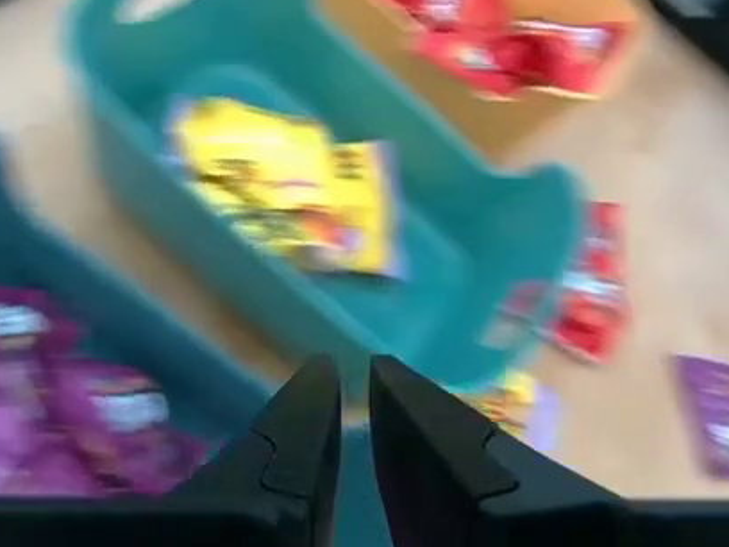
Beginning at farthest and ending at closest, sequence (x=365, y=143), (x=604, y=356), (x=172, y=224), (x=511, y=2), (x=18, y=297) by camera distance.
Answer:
1. (x=511, y=2)
2. (x=604, y=356)
3. (x=365, y=143)
4. (x=172, y=224)
5. (x=18, y=297)

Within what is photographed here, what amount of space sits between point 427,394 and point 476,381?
0.119m

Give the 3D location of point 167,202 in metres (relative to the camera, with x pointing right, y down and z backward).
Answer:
(-0.073, -0.026, -0.209)

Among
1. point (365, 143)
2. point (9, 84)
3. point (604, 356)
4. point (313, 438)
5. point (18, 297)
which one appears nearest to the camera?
point (313, 438)

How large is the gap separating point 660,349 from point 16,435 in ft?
1.133

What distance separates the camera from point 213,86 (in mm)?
291

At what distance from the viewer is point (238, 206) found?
22.3 cm

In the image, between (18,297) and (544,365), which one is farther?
(544,365)

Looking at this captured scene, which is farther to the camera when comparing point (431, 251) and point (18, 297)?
point (431, 251)

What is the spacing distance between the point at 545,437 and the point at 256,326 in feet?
0.486

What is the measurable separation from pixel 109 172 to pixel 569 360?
25.3cm

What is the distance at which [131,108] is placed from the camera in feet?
0.838

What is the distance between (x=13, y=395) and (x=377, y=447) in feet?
0.423

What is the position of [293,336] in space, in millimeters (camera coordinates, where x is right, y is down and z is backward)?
(-28, 25, -229)

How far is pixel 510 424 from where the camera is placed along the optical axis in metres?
0.276

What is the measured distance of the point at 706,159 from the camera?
1.583 feet

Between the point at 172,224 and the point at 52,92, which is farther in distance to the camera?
the point at 52,92

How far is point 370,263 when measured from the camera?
0.910ft

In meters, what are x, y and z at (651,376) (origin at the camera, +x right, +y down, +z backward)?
(0.165, 0.060, -0.351)

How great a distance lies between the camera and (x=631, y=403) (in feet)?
1.098

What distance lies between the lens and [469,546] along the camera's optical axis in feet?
0.203

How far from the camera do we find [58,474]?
16.7cm

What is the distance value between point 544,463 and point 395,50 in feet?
0.937
